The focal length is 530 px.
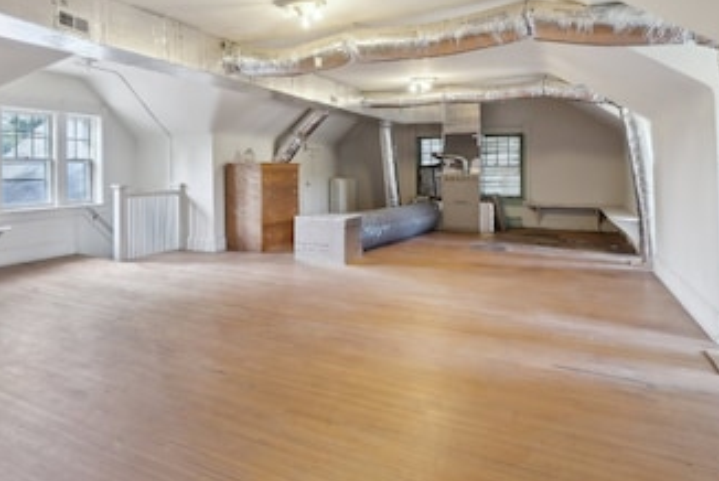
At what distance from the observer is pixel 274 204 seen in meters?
7.90

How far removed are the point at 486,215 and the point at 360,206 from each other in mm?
2840

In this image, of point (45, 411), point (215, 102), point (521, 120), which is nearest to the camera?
point (45, 411)

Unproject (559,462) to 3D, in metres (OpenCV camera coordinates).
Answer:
(0.74, 0.87, 2.59)

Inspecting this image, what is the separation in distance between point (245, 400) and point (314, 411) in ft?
1.18

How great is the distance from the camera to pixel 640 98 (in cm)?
553

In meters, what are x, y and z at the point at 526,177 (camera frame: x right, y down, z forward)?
(2.89, -1.27, 11.09)

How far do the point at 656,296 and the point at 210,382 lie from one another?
442 centimetres

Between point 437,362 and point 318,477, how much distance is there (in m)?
1.56

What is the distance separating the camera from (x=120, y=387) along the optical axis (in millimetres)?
2846

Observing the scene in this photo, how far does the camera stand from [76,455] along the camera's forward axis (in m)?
2.15

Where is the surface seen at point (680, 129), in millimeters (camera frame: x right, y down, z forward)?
(2553, -994, 5248)

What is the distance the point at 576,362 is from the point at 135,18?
3731 mm

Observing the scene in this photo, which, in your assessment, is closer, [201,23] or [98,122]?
[201,23]

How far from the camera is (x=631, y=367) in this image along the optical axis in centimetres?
385

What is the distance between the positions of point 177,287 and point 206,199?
7.94 feet

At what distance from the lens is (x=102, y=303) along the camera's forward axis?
4493mm

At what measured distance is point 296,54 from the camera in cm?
460

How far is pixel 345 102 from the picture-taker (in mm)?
8179

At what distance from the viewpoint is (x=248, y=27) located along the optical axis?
4.37m

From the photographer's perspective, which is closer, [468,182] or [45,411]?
[45,411]

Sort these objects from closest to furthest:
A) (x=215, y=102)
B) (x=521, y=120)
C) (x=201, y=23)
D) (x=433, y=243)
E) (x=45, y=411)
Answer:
(x=45, y=411)
(x=201, y=23)
(x=215, y=102)
(x=433, y=243)
(x=521, y=120)

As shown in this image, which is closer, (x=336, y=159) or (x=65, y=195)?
(x=65, y=195)
